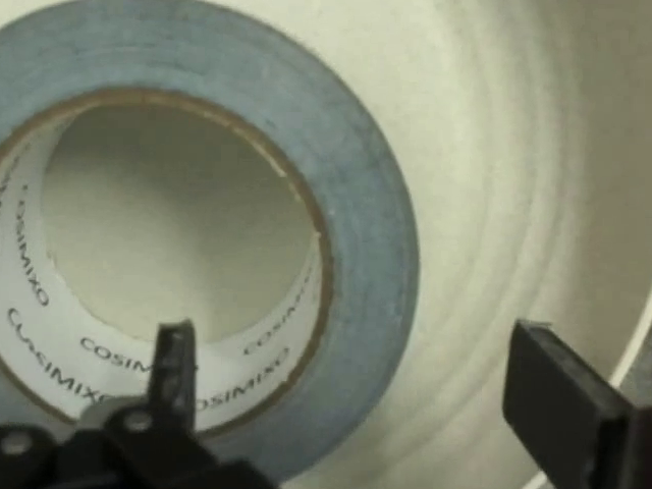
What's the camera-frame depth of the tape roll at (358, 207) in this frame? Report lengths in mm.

Approximately 164 mm.

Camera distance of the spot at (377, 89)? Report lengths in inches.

Close to 7.9 in.

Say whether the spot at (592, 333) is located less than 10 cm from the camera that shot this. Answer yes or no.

No

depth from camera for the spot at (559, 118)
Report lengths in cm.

About 19.5 cm from the camera.

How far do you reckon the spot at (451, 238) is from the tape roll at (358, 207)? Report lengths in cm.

approx 5.4 cm

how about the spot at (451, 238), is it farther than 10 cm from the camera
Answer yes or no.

Yes

